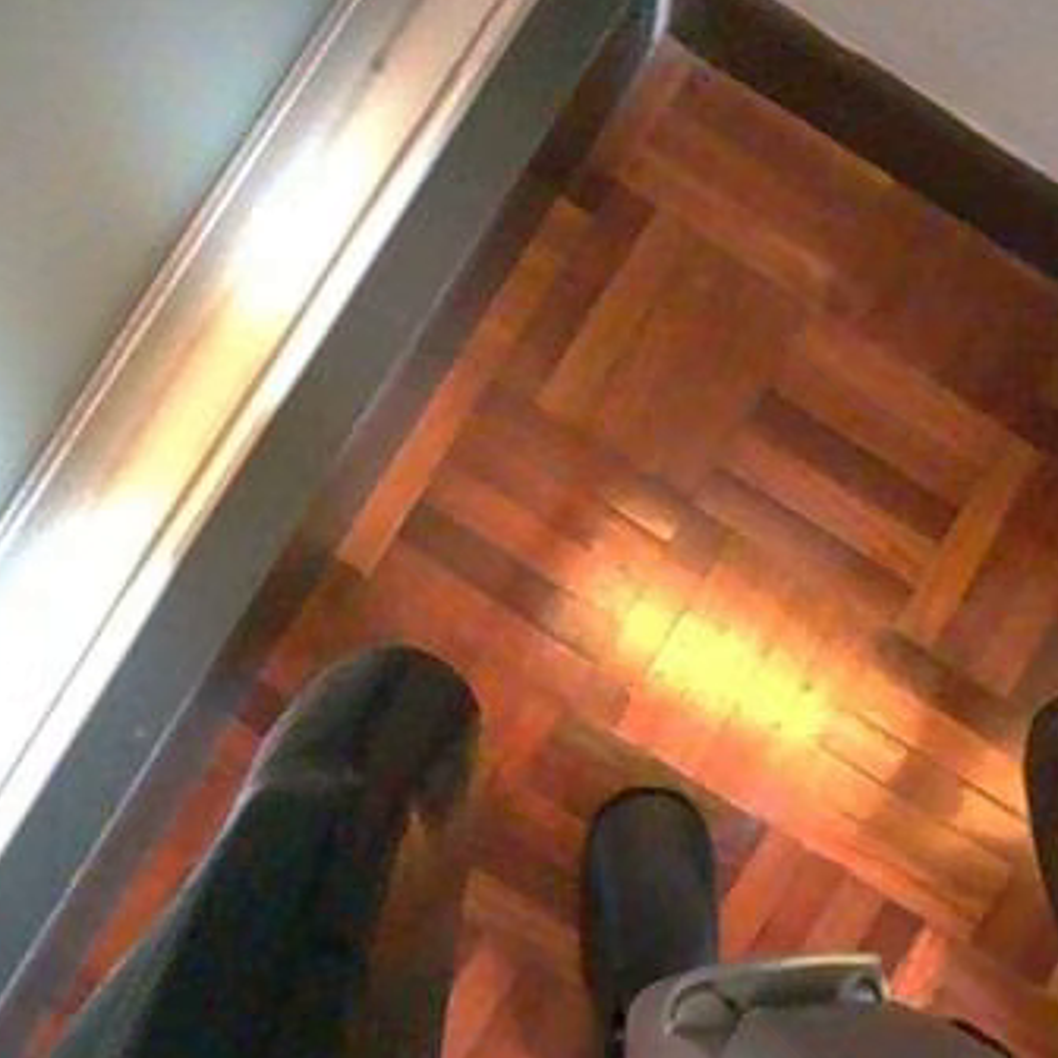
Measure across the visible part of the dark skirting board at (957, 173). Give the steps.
Physical size ≈ 4.1 cm
Edge pixels: (937, 205), (981, 136)
Size in the image = √((981 - 937)² + (205 - 136)²) = 82 px
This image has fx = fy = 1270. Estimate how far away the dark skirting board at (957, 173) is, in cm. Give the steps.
Depth = focal length × physical size / size in the image = 1270 × 4.1 / 82 = 63.5 cm
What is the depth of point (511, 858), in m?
0.659
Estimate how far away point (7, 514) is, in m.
0.482
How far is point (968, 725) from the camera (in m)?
0.683
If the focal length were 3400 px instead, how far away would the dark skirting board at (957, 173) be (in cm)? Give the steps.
Depth = focal length × physical size / size in the image = 3400 × 4.1 / 82 = 170.0 cm
